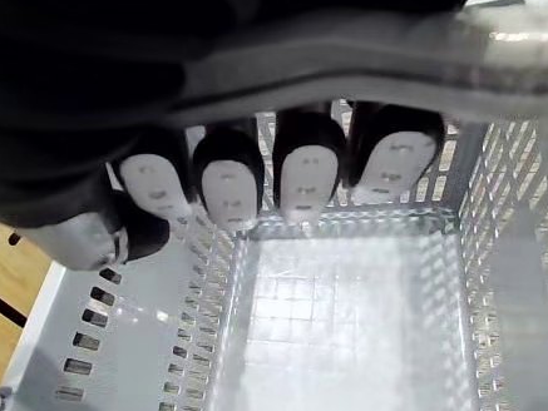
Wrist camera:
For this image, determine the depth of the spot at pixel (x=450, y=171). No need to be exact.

It's 33 centimetres away.

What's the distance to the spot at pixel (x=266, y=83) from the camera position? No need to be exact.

Close to 7 centimetres.

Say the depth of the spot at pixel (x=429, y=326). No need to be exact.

Roughly 34 centimetres from the viewpoint.

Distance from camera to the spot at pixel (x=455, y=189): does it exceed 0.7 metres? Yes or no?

no

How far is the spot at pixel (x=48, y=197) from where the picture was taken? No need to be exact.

Approximately 7 centimetres.

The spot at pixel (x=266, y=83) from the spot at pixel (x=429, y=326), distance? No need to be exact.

My estimate is 33 centimetres.

